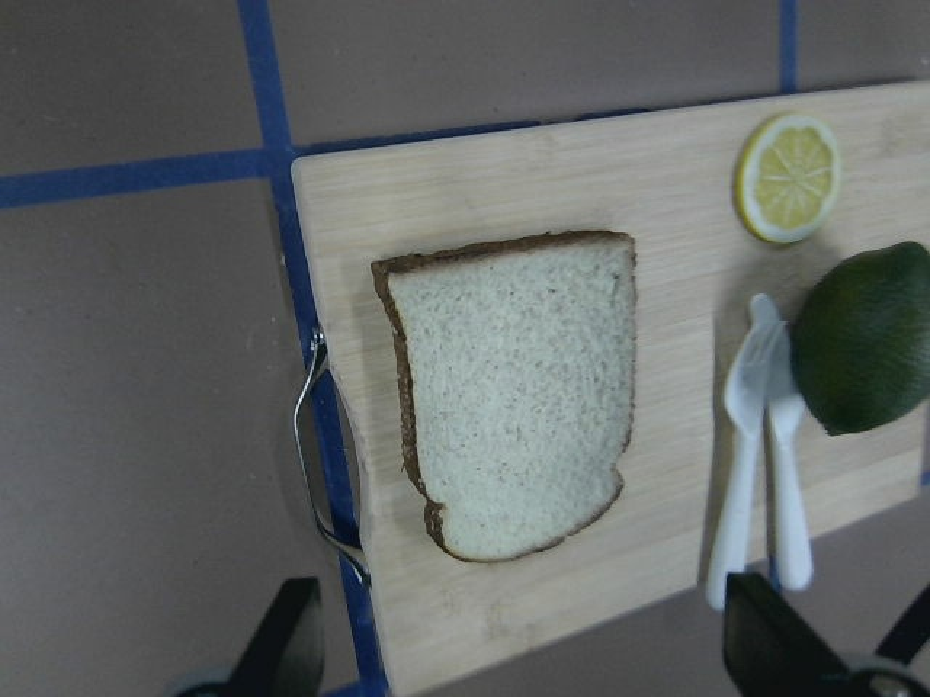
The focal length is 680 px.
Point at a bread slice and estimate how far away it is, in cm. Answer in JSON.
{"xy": [515, 330], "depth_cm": 26.5}
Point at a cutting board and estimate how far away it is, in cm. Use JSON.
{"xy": [644, 174], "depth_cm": 28.6}
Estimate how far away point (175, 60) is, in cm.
22.6
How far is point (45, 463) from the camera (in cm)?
24.3
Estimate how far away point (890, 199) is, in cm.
33.7
